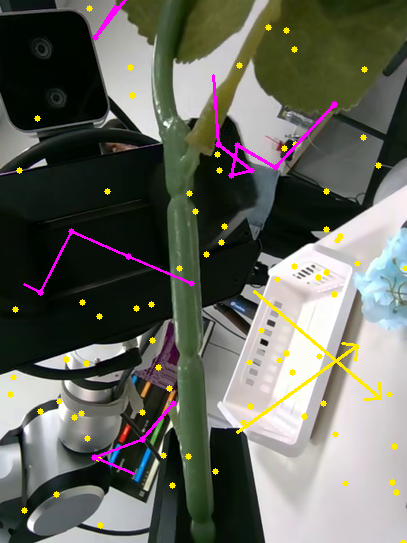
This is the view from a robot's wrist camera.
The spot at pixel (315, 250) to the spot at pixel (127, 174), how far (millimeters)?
556 millimetres
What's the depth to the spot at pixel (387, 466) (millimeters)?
384 millimetres
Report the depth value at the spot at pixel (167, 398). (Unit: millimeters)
1953 millimetres
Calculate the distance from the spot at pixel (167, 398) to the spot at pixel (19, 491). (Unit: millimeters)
1677 millimetres
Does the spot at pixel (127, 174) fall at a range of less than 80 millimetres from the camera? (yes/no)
No
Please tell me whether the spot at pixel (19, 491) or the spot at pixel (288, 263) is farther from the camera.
The spot at pixel (288, 263)
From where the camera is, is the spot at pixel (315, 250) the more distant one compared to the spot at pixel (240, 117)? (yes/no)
No
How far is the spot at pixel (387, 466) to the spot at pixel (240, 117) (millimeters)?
2569 millimetres
